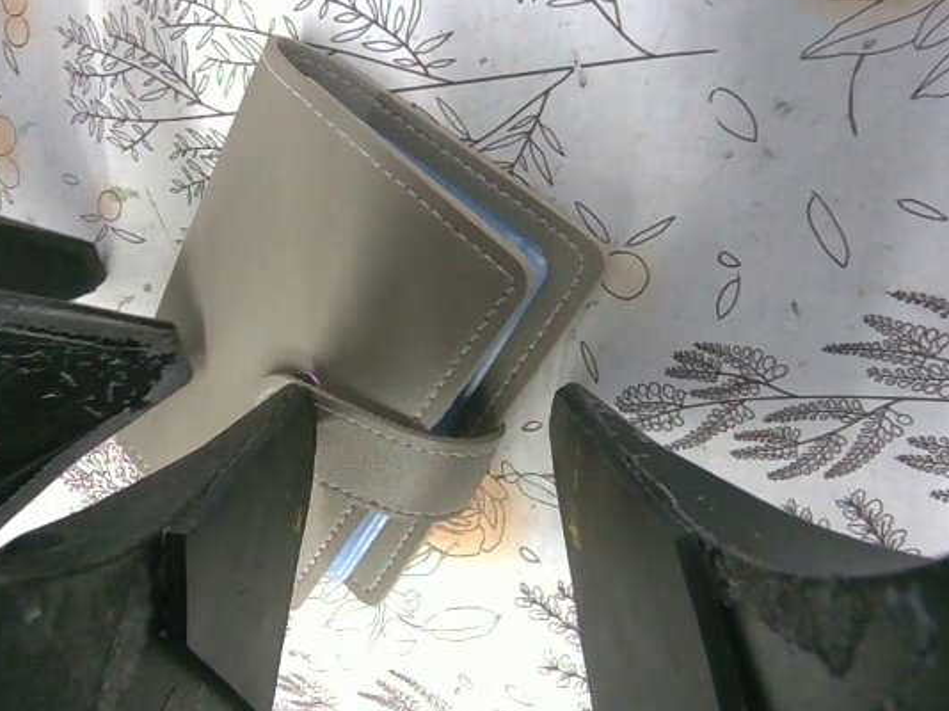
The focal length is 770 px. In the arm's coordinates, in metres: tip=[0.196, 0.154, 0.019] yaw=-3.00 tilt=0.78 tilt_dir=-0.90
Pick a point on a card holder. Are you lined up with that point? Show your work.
Card holder: pixel (358, 288)
Going straight down, the gripper lands at: (431, 401)
Error right in the image ≈ -0.012 m
Error up in the image ≈ 0.023 m
Image right, in the arm's axes = (cos(yaw), sin(yaw)) = (cos(-3.00), sin(-3.00)) = (-0.990, -0.141)
Image up, in the arm's axes = (-sin(yaw), cos(yaw)) = (0.141, -0.990)
Move = error right * image right + error up * image up = -0.012 * (-0.990, -0.141) + 0.023 * (0.141, -0.990) = (0.015, -0.021) m
Goal = tip + move = (0.196, 0.154) + (0.015, -0.021) = (0.211, 0.133) m
Distance to move = sqrt(0.015^2 + (-0.021)^2) = 0.026 m
Lined up (within 0.02 m)? 0.026 >= 0.02, so no
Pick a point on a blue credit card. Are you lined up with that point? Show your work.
Blue credit card: pixel (374, 525)
Going straight down, the gripper lands at: (431, 401)
Error right in the image ≈ -0.014 m
Error up in the image ≈ -0.030 m
Image right, in the arm's axes = (cos(yaw), sin(yaw)) = (cos(-3.00), sin(-3.00)) = (-0.990, -0.141)
Image up, in the arm's axes = (-sin(yaw), cos(yaw)) = (0.141, -0.990)
Move = error right * image right + error up * image up = -0.014 * (-0.990, -0.141) + (-0.030) * (0.141, -0.990) = (0.010, 0.032) m
Goal = tip + move = (0.196, 0.154) + (0.010, 0.032) = (0.206, 0.186) m
Distance to move = sqrt(0.010^2 + 0.032^2) = 0.034 m
Lined up (within 0.02 m)? 0.034 >= 0.02, so no
